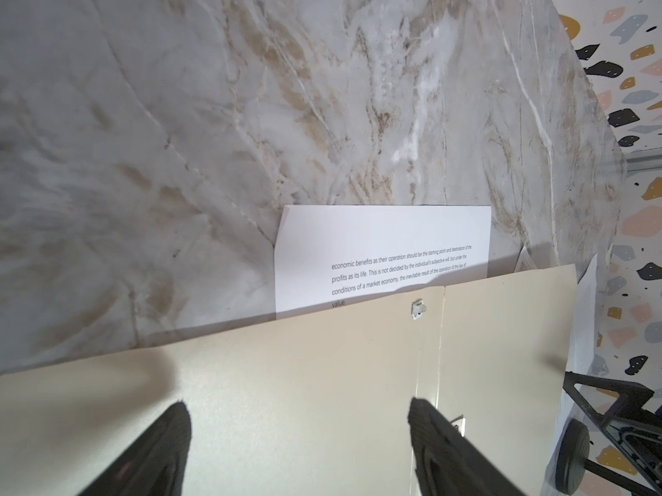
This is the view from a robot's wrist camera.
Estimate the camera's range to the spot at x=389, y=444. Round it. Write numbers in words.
Nineteen centimetres
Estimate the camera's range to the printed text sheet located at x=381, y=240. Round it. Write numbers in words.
Seventeen centimetres
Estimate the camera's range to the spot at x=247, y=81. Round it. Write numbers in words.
Eleven centimetres
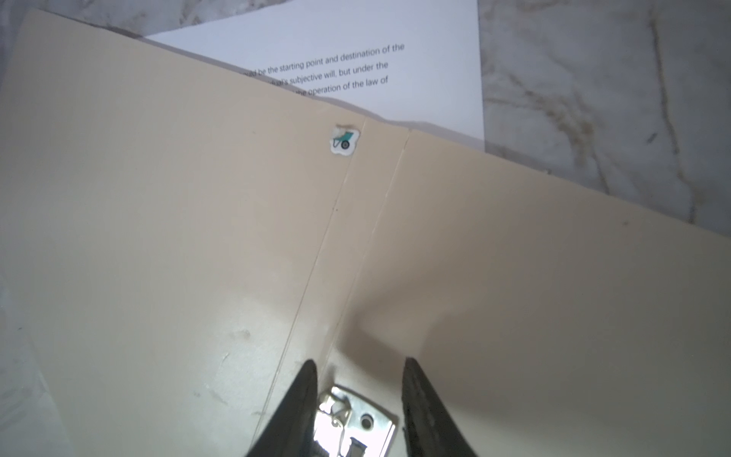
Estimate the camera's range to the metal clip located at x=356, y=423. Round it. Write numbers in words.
Eleven centimetres
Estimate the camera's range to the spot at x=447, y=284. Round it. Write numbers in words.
Ten centimetres
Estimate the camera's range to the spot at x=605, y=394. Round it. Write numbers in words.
Nine centimetres
